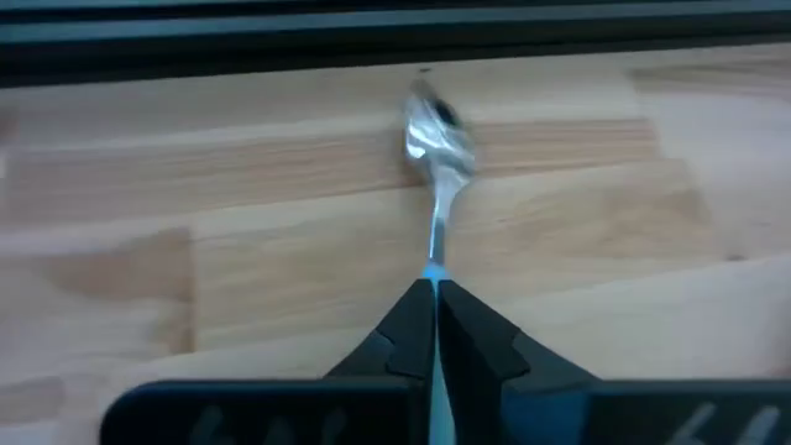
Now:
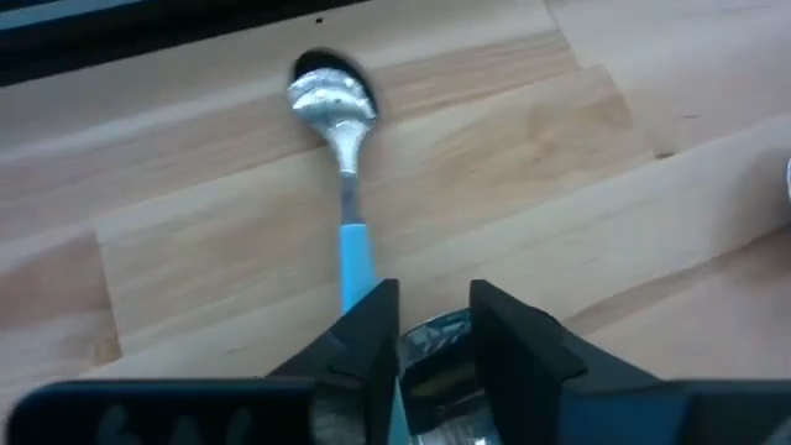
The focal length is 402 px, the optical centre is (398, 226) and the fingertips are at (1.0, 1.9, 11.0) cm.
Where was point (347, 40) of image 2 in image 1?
[452, 92]
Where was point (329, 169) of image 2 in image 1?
[424, 210]
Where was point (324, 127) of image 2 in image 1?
[424, 170]
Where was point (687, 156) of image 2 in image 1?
[756, 264]
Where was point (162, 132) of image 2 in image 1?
[269, 146]
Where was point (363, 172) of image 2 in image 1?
[453, 219]
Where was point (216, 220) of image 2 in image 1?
[307, 238]
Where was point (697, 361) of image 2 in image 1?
out of view
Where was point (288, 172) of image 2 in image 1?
[383, 205]
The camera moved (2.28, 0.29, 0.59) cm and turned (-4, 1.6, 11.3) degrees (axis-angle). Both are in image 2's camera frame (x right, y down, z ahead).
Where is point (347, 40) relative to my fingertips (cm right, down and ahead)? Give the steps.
Match in image 1: (452, 92)
Lens distortion: small
Without the rotation = (452, 92) rotated by (4, -1.6, -11.3) degrees = (411, 53)
Parallax in x = 411 - 347 = 64 px
Pixels from centre = 411 - 398 = 13 px
Depth = (focal length · move right - pixels from centre · move ahead) / parallax = (402 · 2.28 - 13 · 0.59) / 64 = (916.56 - 7.67) / 64 = 908.89 / 64 = 14.2 cm
Right of the camera = (x - centre x) · depth / focal length = (347 - 398) · 14.2 / 402 = -1.8 cm
Down from the camera = (y - centre y) · depth / focal length = (40 - 226) · 14.2 / 402 = -6.6 cm
From the fingertips = (right, down, depth) - fingertips = (-1.8, -6.6, 14.2) - (1.0, 1.9, 11.0) = (-2.8, -8.5, 3.2) cm
Would closing now pinch that exact spot? no
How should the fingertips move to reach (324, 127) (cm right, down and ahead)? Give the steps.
Match in image 1: (424, 170)
Lens distortion: small
Without the rotation = (424, 170) rotated by (4, -1.6, -11.3) degrees = (399, 138)
Parallax in x = 399 - 324 = 75 px
Pixels from centre = 399 - 398 = 1 px
Depth = (focal length · move right - pixels from centre · move ahead) / parallax = (402 · 2.28 - 1 · 0.59) / 75 = (916.56 - 0.59) / 75 = 915.97 / 75 = 12.2 cm
Right of the camera = (x - centre x) · depth / focal length = (324 - 398) · 12.2 / 402 = -2.2 cm
Down from the camera = (y - centre y) · depth / focal length = (127 - 226) · 12.2 / 402 = -3.0 cm
From the fingertips = (right, down, depth) - fingertips = (-2.2, -3.0, 12.2) - (1.0, 1.9, 11.0) = (-3.2, -4.9, 1.2) cm
Would closing now pinch that exact spot? no
